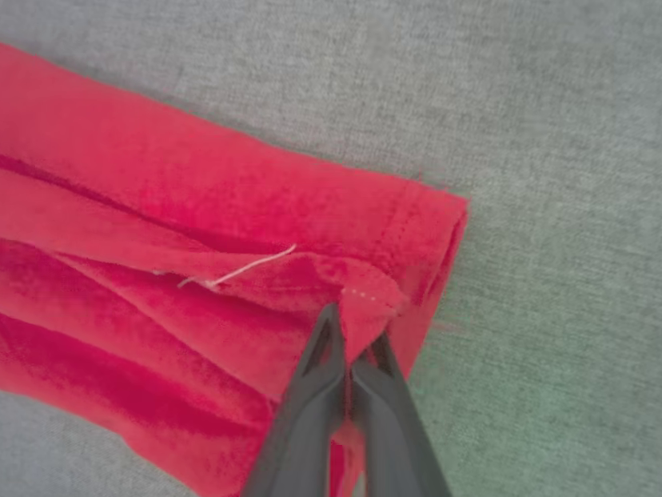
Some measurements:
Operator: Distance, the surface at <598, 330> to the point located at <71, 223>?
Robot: 15.9 cm
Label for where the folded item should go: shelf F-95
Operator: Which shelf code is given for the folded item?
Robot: The folded item should go to shelf F-95.
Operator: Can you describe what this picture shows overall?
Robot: A red piece of soft cloth lies in loose folds on a grey-green woven-looking surface. Two dark gripper fingers reach in from the bottom edge and meet at a raised bit of the cloth near its edge. A pale loose thread lies across one of the folds.
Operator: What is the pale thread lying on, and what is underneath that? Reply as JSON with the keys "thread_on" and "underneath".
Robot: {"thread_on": "red cloth", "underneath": "grey-green fabric-like surface"}
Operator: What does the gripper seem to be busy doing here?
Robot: Grasping a piece of cloth, perhaps to fold it
